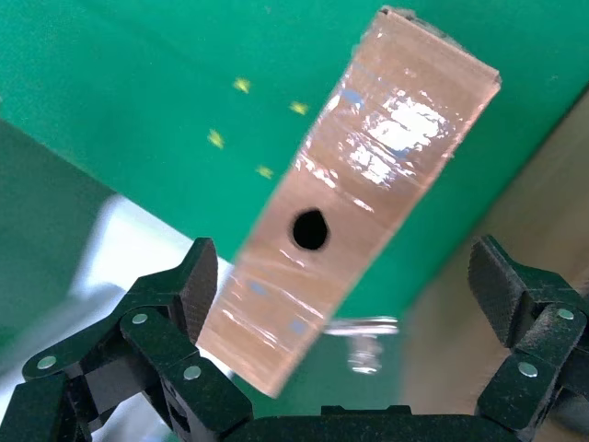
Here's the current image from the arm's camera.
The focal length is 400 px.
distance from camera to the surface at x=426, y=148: 14.6 centimetres
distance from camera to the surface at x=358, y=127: 15.1 centimetres
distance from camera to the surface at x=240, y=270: 18.7 centimetres
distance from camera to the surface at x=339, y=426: 6.8 centimetres
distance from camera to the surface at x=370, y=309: 46.4 centimetres
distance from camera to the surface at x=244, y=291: 19.0 centimetres
